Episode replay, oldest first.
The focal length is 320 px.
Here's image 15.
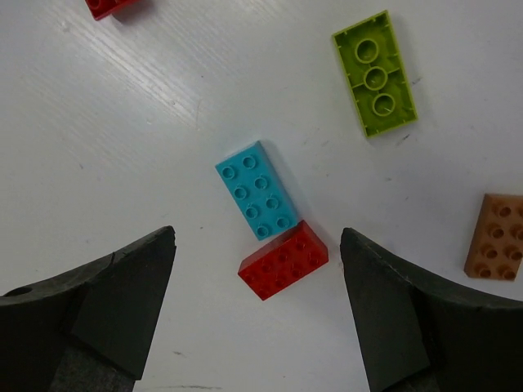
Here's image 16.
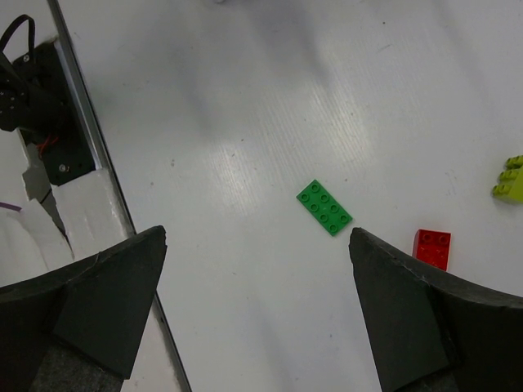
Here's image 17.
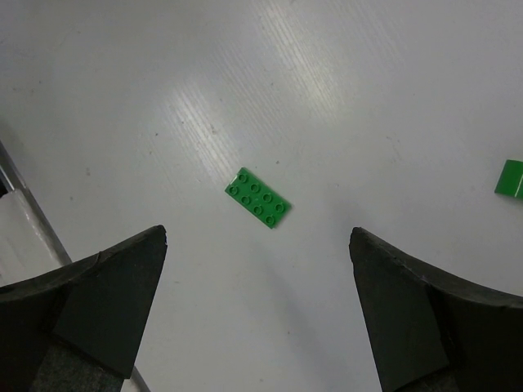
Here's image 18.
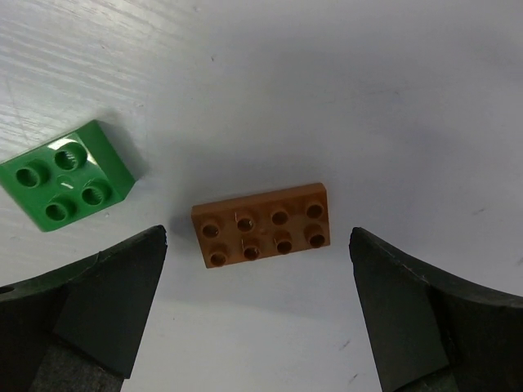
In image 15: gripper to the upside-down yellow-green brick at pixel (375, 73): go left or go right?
right
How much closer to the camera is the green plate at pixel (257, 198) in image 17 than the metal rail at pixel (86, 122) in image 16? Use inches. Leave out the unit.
4.6
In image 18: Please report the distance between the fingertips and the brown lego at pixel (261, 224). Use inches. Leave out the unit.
0.2
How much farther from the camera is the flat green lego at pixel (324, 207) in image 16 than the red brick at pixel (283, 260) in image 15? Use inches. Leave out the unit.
5.4
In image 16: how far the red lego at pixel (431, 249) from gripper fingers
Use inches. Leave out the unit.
10.5
